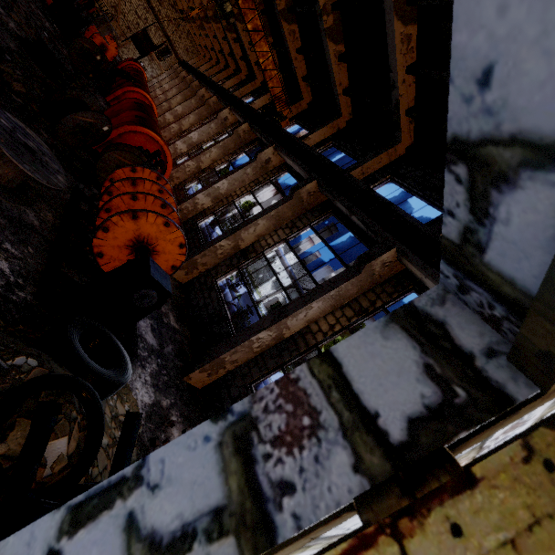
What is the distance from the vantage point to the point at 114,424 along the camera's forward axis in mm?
4699

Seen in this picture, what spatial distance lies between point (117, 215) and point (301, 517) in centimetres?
656

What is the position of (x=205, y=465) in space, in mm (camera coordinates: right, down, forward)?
(-172, 451, 702)

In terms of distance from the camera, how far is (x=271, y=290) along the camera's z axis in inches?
1660

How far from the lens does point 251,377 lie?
783cm

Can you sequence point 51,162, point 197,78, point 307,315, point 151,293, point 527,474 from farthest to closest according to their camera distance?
point 197,78 → point 307,315 → point 51,162 → point 151,293 → point 527,474

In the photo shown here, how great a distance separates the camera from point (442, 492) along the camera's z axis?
507mm

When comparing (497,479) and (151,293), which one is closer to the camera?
(497,479)

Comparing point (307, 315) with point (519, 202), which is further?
point (307, 315)

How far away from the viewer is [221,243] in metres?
11.0

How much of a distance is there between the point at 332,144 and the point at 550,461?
15249mm

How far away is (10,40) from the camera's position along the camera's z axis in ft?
30.1

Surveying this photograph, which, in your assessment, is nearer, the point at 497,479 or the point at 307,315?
the point at 497,479

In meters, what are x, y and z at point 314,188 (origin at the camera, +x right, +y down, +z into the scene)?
(1.38, -3.33, 10.93)

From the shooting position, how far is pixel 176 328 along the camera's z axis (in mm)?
9086

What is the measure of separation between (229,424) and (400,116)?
40.2ft

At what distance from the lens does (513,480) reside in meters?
0.50

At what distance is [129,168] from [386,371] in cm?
902

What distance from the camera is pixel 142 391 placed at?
6.06 meters

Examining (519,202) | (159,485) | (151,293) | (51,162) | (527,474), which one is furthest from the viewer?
(51,162)

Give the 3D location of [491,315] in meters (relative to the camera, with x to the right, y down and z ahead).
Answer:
(0.46, 0.08, 0.63)

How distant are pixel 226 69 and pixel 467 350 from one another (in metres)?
36.9

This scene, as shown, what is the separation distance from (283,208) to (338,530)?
1070cm
